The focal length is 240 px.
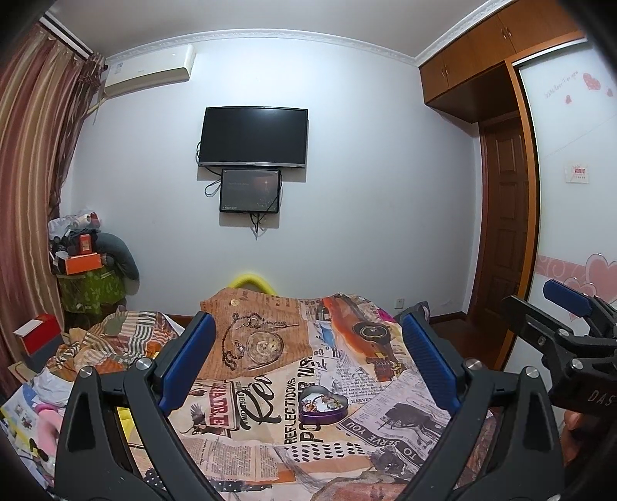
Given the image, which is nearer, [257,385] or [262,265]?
[257,385]

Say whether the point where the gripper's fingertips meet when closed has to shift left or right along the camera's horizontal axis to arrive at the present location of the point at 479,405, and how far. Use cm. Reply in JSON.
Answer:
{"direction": "right", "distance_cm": 5.5}

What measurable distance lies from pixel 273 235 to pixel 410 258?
1.128 metres

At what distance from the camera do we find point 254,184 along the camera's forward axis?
58.59 inches

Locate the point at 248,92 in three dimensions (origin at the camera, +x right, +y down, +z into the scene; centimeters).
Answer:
(-45.3, -116.0, 144.5)

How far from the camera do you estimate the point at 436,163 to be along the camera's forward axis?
1782 millimetres

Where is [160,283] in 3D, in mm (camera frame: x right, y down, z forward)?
(-1116, 262, 1524)

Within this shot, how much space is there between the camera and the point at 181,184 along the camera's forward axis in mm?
1464

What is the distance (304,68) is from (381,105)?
2.271 feet

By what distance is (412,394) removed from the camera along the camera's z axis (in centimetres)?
43.2

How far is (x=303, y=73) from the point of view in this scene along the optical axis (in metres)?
1.487

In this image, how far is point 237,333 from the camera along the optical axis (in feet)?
2.458

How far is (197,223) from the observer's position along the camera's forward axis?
5.004ft

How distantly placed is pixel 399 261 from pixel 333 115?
1258 mm

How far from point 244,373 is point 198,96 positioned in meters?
1.818

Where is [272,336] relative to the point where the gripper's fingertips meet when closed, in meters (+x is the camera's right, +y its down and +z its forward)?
(-0.130, 0.274, 0.656)

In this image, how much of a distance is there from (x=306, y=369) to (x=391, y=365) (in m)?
0.238

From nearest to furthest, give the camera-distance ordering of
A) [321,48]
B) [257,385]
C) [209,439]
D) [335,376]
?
1. [209,439]
2. [257,385]
3. [335,376]
4. [321,48]

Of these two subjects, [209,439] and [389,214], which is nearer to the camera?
[209,439]

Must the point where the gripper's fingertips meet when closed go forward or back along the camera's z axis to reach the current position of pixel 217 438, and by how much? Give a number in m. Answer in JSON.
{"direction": "forward", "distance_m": 0.160}

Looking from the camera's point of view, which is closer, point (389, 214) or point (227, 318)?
point (227, 318)

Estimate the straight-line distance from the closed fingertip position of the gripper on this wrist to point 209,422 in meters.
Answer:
0.415

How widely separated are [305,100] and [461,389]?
73.59 inches

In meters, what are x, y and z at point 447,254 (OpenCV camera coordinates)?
(1.278, 0.058, 1.928)

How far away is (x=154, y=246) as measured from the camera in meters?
1.480

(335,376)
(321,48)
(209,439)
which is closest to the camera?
(209,439)

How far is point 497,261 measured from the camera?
1635 millimetres
